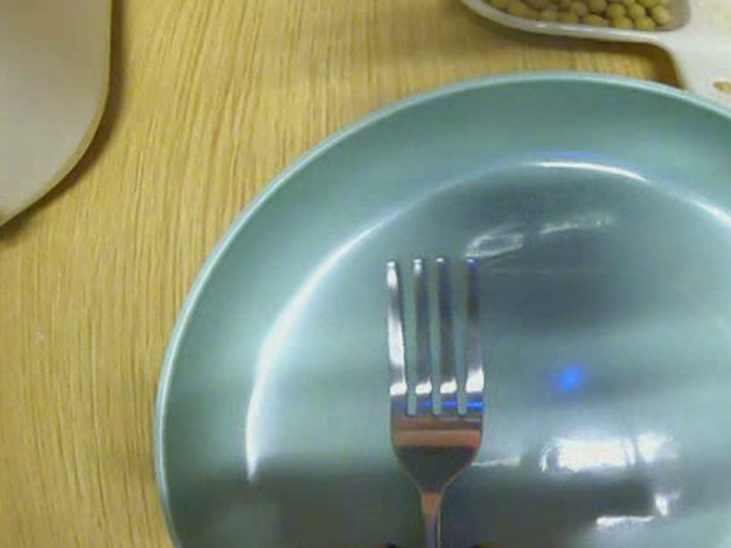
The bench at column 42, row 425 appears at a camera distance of 197 mm.
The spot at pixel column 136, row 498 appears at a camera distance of 179 mm.
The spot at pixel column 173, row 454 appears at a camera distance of 145 mm.
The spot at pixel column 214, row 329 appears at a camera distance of 153 mm.
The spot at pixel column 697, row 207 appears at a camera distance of 138 mm.
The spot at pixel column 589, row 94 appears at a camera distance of 135 mm.
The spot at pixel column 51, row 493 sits 190 mm from the camera.
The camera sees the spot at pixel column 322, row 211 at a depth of 157 mm.
